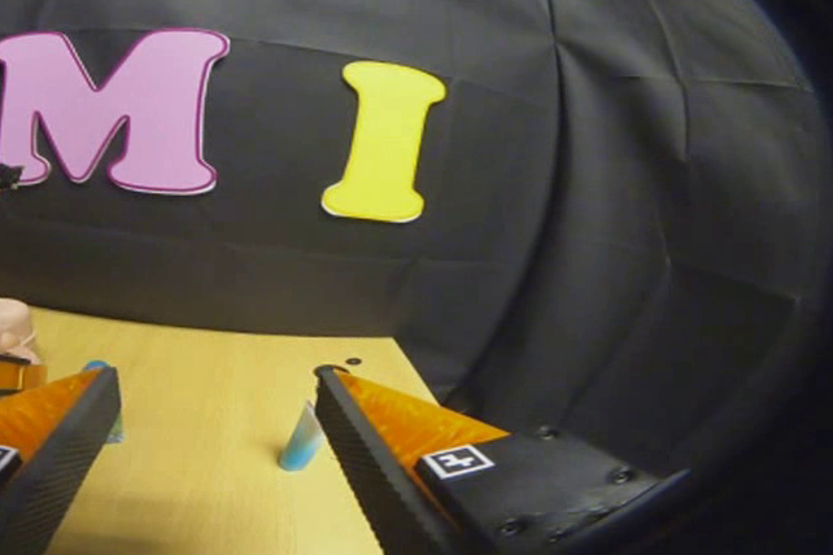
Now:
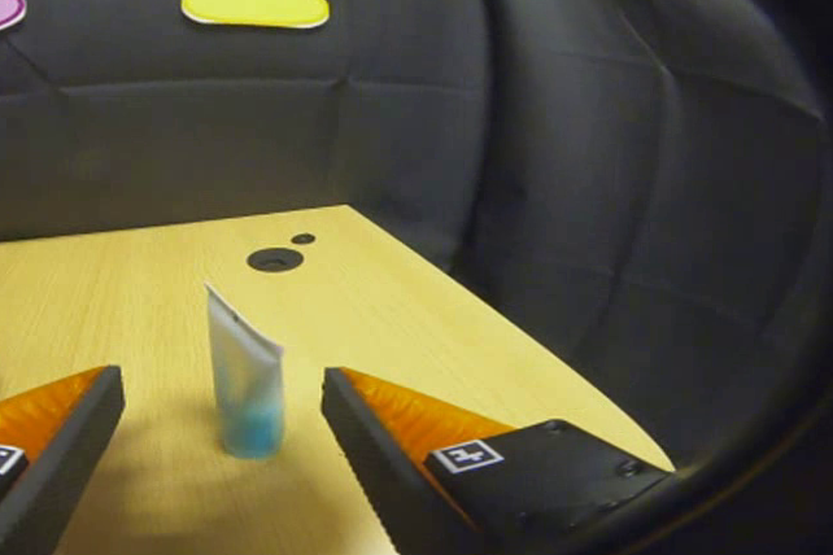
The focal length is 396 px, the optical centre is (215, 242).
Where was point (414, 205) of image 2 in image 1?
[445, 345]
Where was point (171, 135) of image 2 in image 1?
[288, 284]
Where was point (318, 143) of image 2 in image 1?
[385, 300]
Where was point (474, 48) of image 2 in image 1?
[523, 229]
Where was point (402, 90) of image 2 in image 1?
[456, 266]
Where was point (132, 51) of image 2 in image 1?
[277, 225]
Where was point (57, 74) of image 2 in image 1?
[222, 230]
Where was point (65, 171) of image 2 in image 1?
[209, 293]
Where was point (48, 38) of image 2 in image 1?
[220, 202]
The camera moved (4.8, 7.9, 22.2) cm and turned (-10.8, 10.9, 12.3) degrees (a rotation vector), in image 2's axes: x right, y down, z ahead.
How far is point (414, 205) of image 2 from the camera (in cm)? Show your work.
Same point in image 1: (445, 345)
Lens distortion: too large to triangulate
Depth by eye ~ 56.9 cm
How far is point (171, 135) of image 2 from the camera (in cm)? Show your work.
Same point in image 1: (288, 284)
Lens distortion: too large to triangulate
Depth by eye ~ 42.8 cm
